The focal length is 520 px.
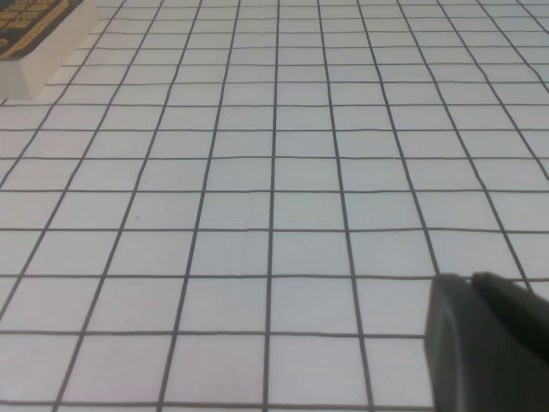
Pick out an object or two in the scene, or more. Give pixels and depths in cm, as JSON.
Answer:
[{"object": "black book", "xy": [34, 39], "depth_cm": 49.4}]

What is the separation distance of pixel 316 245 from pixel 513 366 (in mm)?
247

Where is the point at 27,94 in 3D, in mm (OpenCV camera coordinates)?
(-217, -106, 472)

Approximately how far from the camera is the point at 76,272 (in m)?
0.311

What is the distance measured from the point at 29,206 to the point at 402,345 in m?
0.261

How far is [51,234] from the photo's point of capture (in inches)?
13.28

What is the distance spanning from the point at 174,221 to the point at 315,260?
0.322 ft

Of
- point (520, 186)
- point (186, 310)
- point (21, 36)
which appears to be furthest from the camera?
point (21, 36)

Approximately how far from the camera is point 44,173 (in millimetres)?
388

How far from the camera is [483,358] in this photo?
3.10 inches

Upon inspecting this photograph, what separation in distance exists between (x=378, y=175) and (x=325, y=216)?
0.061m

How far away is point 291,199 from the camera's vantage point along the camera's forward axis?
0.359 meters

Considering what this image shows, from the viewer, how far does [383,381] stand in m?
0.252

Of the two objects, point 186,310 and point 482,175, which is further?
point 482,175

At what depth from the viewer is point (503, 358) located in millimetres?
79

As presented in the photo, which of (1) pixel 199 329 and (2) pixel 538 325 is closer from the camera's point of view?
(2) pixel 538 325

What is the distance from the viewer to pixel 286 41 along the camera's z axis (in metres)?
0.561

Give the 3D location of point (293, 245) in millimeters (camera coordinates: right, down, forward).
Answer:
(16, 21, 325)
